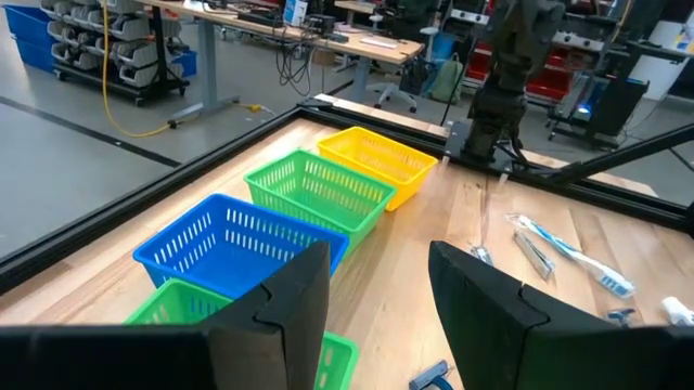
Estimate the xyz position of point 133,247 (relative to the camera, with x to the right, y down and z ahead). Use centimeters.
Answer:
(-22.3, 5.1, 36.0)

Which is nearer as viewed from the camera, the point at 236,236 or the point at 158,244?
the point at 158,244

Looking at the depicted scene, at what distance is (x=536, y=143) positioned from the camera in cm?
319.7

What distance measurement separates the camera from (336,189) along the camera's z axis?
46.7cm

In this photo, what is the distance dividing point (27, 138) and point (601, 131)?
14.966 ft

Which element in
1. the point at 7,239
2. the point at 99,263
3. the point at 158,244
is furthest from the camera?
the point at 7,239

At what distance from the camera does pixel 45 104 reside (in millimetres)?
2412

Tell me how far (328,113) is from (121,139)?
6.632ft

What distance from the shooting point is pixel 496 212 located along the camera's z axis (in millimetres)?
535

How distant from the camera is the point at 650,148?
54.0 cm

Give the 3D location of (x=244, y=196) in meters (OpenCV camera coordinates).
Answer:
(-0.140, -0.002, 0.466)

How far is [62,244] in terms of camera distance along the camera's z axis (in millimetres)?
329

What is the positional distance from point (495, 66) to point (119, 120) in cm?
259.8

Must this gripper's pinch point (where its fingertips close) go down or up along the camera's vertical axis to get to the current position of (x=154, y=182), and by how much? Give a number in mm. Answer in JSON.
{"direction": "up", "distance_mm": 39}

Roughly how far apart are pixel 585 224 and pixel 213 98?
2735 mm

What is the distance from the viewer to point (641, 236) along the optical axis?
0.55 meters

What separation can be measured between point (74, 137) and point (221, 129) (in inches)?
34.10

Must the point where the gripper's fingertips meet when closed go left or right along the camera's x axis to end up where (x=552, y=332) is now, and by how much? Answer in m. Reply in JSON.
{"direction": "right", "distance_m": 0.022}

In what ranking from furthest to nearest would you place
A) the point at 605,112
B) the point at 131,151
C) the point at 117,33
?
the point at 605,112
the point at 117,33
the point at 131,151

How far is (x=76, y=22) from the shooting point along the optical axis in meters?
2.46

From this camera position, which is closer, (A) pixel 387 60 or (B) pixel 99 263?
(B) pixel 99 263

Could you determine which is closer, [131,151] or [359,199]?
[359,199]

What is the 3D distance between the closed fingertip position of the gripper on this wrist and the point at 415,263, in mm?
313

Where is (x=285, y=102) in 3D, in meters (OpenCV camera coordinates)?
(-0.573, -0.859, 3.135)

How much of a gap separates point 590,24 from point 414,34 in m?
2.63

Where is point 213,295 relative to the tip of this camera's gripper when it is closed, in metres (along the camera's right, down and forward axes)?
(-0.112, 0.053, 0.150)

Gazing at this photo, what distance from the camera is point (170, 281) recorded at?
0.857ft
